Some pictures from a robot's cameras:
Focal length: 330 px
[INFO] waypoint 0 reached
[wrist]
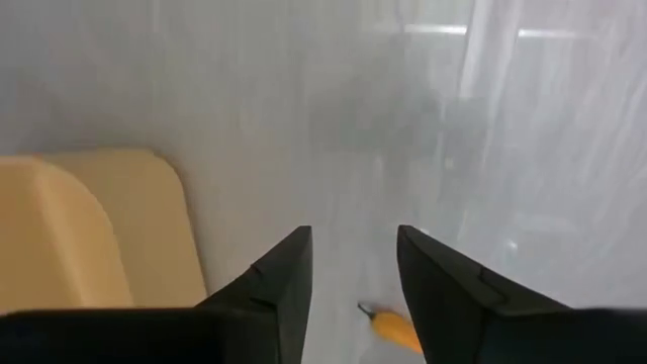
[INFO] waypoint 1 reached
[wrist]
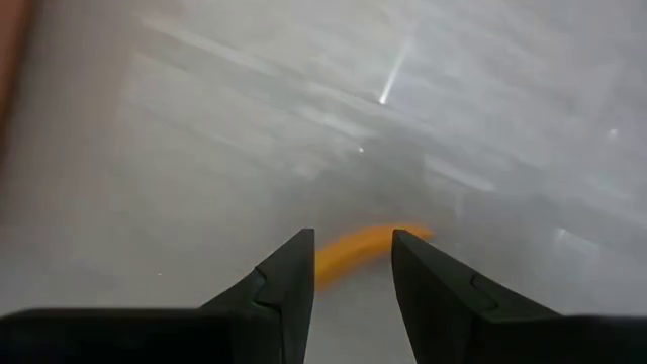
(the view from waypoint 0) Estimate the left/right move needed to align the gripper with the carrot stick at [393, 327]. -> Right by 0.039 metres.
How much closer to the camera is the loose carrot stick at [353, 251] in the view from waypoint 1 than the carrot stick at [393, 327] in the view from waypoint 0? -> 0.090 metres.
